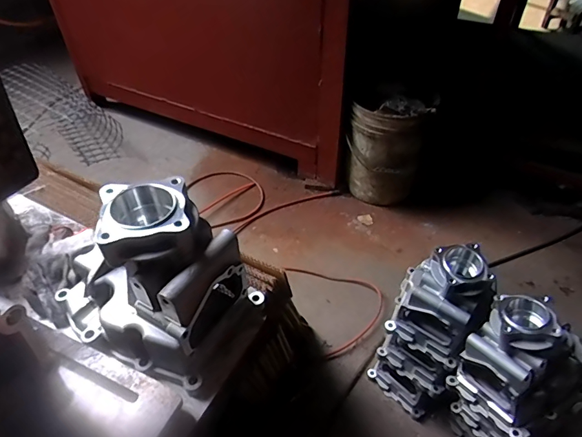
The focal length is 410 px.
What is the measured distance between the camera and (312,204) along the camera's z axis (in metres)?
1.543

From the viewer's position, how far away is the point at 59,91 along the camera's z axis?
1.658 meters

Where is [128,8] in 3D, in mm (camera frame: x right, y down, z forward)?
(-607, -784, 1543)

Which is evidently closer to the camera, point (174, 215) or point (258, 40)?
point (174, 215)

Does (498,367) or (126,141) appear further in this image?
(126,141)

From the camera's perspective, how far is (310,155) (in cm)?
153.1

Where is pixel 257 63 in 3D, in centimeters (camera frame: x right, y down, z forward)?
(-11.6, -53.7, 141.7)

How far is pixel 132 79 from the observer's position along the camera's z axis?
1.738m

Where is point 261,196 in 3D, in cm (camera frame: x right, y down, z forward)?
(-11.3, -8.3, 156.2)

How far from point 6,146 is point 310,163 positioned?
1349 millimetres

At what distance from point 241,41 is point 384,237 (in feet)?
2.727

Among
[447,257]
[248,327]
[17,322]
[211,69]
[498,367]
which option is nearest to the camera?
[17,322]

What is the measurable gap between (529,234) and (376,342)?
0.827 m

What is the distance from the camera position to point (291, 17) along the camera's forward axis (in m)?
1.229

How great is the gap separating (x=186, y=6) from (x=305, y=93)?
51.9cm

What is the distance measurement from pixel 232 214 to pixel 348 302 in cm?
54.2

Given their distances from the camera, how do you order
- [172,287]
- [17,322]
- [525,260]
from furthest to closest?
1. [525,260]
2. [172,287]
3. [17,322]

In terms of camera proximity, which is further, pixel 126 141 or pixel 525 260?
pixel 126 141

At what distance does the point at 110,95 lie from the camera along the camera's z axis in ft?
6.059

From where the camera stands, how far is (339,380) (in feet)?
3.295

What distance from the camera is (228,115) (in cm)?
161.7

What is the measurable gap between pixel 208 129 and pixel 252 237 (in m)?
0.591

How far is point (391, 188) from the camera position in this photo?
4.852ft
